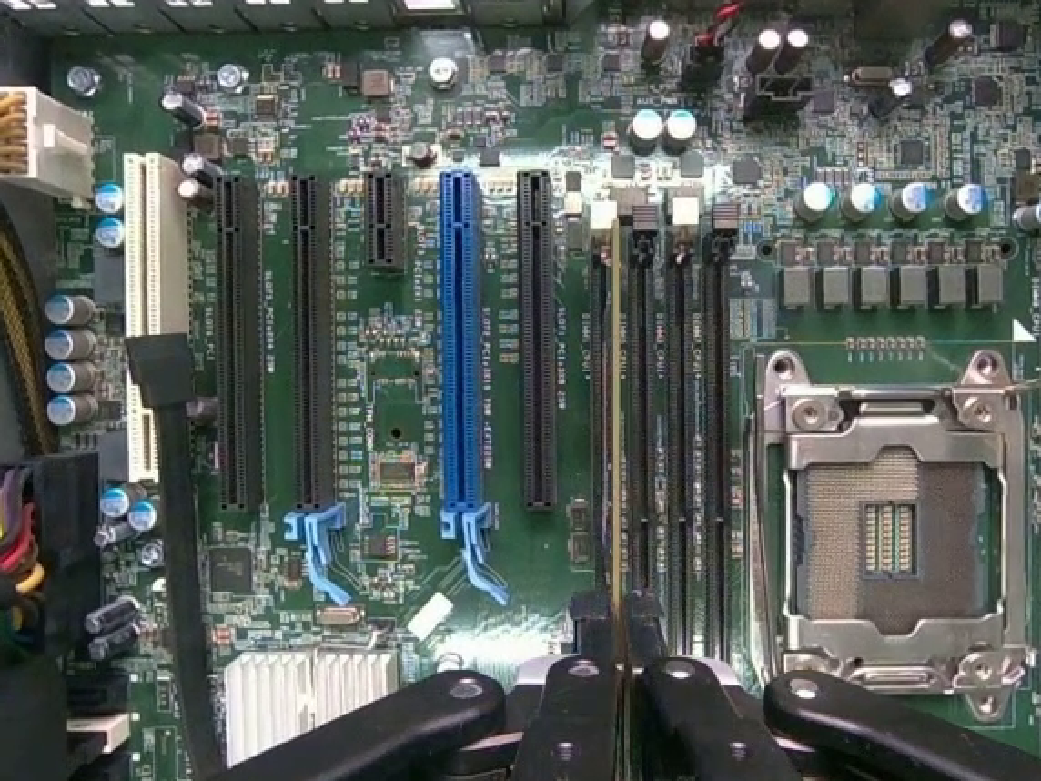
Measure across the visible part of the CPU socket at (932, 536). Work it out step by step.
Physical size ~ 6.9 cm
Endpoints: (778, 536), (1027, 536)
Size in pixels = 1027 - 778 = 249 px
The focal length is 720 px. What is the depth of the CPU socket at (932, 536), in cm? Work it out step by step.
Depth = focal length * physical size / size in pixels = 720 * 6.9 / 249 = 20.0 cm
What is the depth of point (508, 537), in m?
0.199
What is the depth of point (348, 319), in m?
0.199
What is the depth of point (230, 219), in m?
0.193
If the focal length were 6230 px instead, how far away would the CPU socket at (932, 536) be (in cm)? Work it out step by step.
Depth = focal length * physical size / size in pixels = 6230 * 6.9 / 249 = 172.6 cm
